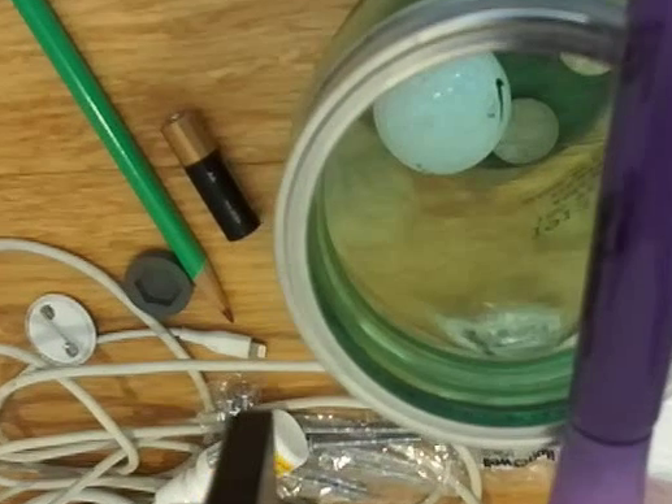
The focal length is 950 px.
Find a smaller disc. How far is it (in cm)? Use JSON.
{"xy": [529, 133], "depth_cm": 31.6}
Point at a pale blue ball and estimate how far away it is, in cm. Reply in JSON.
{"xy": [441, 112], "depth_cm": 28.4}
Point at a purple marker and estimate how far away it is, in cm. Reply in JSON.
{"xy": [657, 156], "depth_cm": 13.9}
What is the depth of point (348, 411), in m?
0.39
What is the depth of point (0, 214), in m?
0.37
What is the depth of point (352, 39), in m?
0.18
